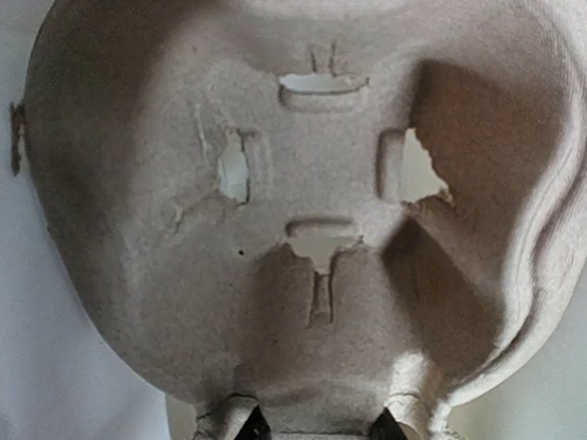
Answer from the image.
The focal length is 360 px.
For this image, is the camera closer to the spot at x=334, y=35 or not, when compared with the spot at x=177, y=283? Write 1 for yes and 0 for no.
1
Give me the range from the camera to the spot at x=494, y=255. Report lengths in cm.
6.1
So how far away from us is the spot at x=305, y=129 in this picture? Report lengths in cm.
8.9
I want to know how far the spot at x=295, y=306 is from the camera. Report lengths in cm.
8.8
